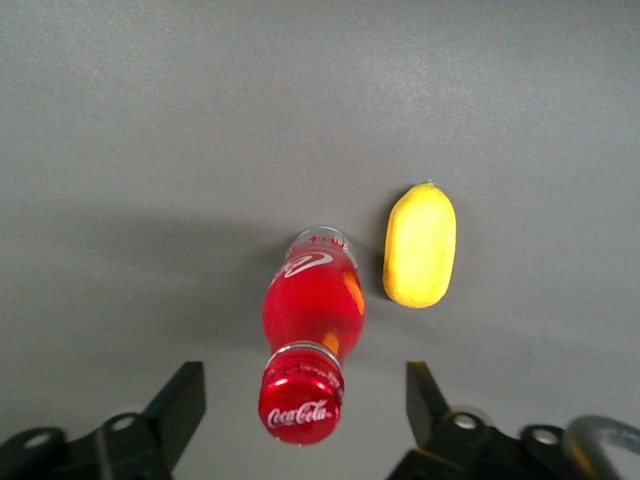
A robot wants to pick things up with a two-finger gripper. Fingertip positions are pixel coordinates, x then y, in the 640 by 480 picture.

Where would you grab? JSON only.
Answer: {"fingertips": [[240, 351], [368, 364]]}

